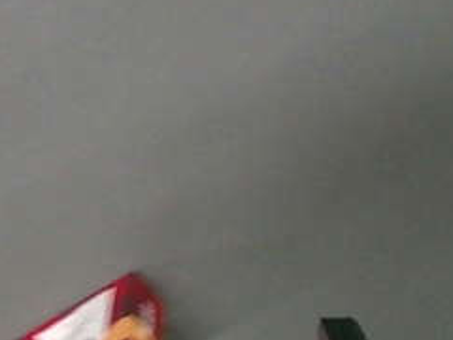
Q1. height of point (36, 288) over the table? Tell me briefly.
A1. Its height is 0 millimeters.

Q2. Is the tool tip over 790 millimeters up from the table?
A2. Nope

